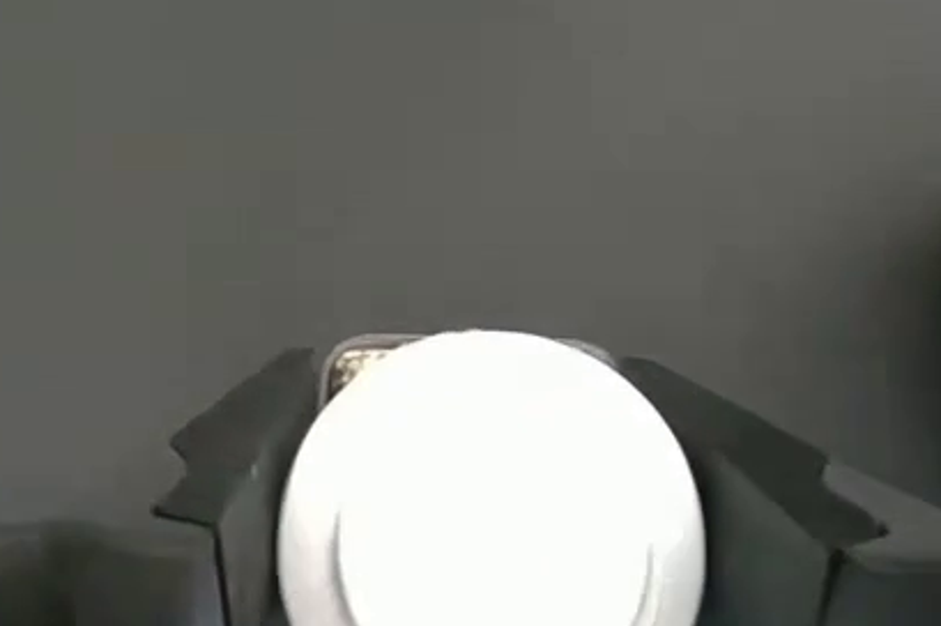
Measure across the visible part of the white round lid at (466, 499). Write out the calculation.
True size ≈ 4.1 cm
Opposite edges: (286, 499), (695, 499)
Apparent size = 695 - 286 = 409 px
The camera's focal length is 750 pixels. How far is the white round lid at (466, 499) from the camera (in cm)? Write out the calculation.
Distance = focal length × true size / apparent size = 750 × 4.1 / 409 = 7.5 cm
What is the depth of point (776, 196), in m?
0.181
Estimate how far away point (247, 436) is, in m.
0.076
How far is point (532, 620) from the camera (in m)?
0.069
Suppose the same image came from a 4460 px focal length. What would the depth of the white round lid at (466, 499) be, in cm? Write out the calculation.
Distance = focal length × true size / apparent size = 4460 × 4.1 / 409 = 44.7 cm
